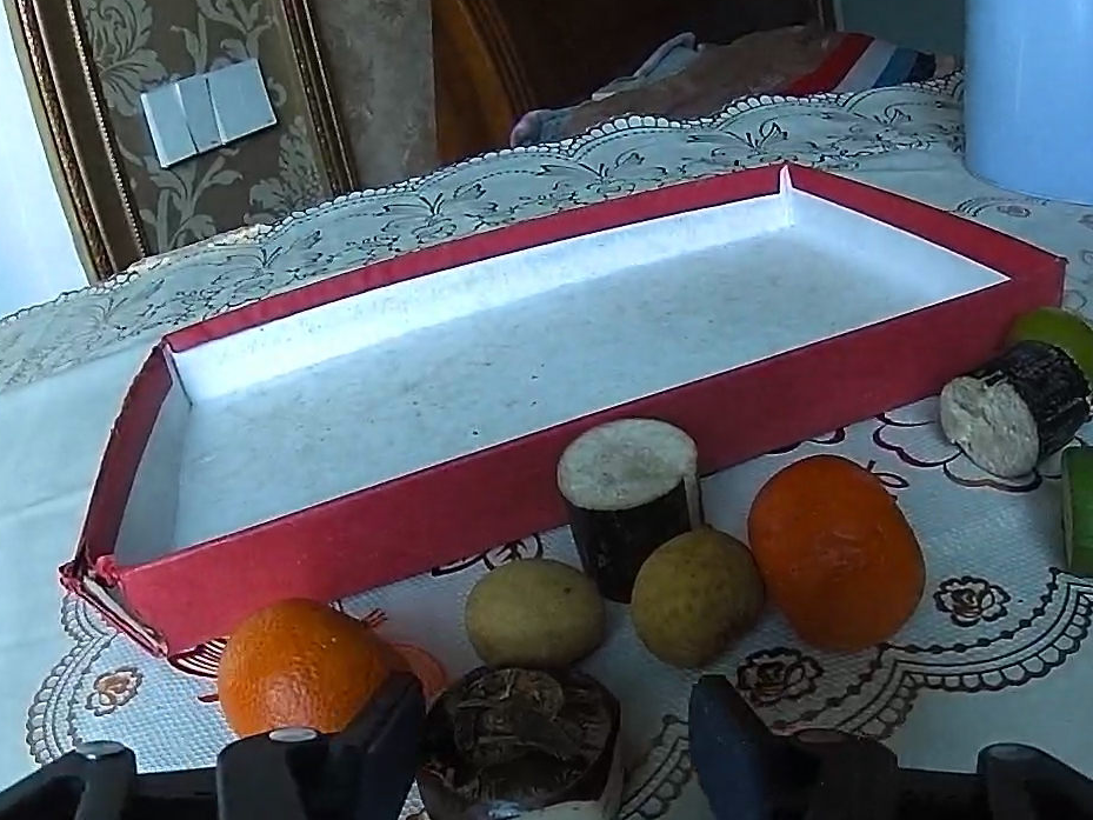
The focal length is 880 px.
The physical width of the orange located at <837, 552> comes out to 1.3 in.
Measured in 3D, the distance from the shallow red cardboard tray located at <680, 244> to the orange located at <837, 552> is 10.8 in.
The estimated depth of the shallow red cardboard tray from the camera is 16.2 in.
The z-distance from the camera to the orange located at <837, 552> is 6.6 in.
